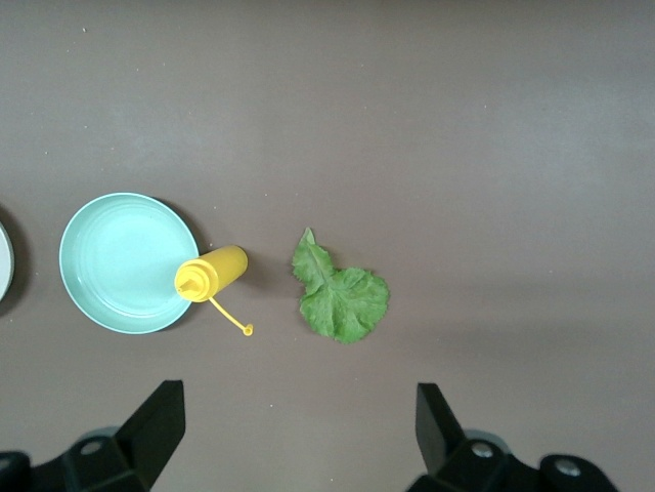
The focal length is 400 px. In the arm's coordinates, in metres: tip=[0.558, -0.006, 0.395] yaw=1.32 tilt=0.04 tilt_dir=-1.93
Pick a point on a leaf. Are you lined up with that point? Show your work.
Leaf: pixel (344, 302)
Going straight down, the gripper lands at: (331, 259)
Offset right in the picture ≈ 0.018 m
Offset up in the picture ≈ -0.062 m
Picture right, in the arm's axes = (cos(yaw), sin(yaw)) = (cos(1.32), sin(1.32)) = (0.248, 0.969)
Picture up, in the arm's axes = (-sin(yaw), cos(yaw)) = (-0.969, 0.248)
Move = offset right * picture right + offset up * picture up = 0.018 * (0.248, 0.969) + (-0.062) * (-0.969, 0.248) = (0.065, 0.002) m
Target = tip + move = (0.558, -0.006) + (0.065, 0.002) = (0.623, -0.004) m
Distance to move = sqrt(0.065^2 + 0.002^2) = 0.065 m
Lined up (within 0.02 m)? 0.065 >= 0.02, so no
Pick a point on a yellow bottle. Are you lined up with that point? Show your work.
Yellow bottle: pixel (203, 276)
Going straight down, the gripper lands at: (331, 259)
Offset right in the picture ≈ -0.130 m
Offset up in the picture ≈ 0.003 m
Picture right, in the arm's axes = (cos(yaw), sin(yaw)) = (cos(1.32), sin(1.32)) = (0.248, 0.969)
Picture up, in the arm's axes = (-sin(yaw), cos(yaw)) = (-0.969, 0.248)
Move = offset right * picture right + offset up * picture up = -0.130 * (0.248, 0.969) + 0.003 * (-0.969, 0.248) = (-0.035, -0.125) m
Target = tip + move = (0.558, -0.006) + (-0.035, -0.125) = (0.523, -0.131) m
Distance to move = sqrt((-0.035)^2 + (-0.125)^2) = 0.130 m
Lined up (within 0.02 m)? 0.130 >= 0.02, so no
